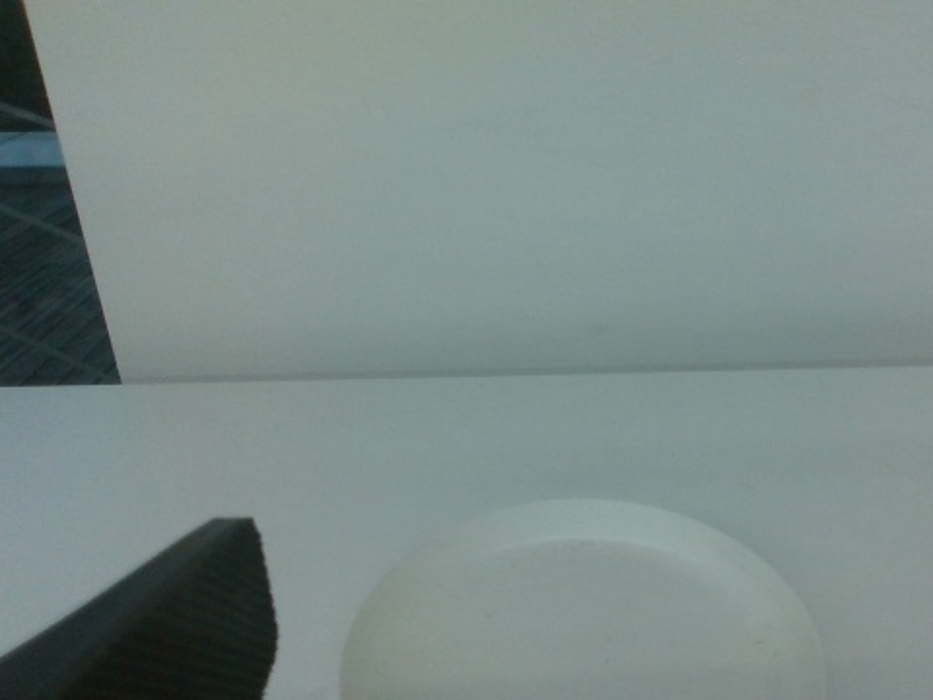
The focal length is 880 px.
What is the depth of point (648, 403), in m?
0.573
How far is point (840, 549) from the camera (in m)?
0.441
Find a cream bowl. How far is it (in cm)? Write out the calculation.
Position in the image: (580, 603)
Edges: (368, 599), (799, 599)
Size in the image = 799 − 368 = 431 px
Physical size ≈ 19.2 cm
Distance = focal length × physical size ÷ size in the image = 880 × 19.2 ÷ 431 = 39.2 cm
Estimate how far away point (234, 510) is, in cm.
46.8
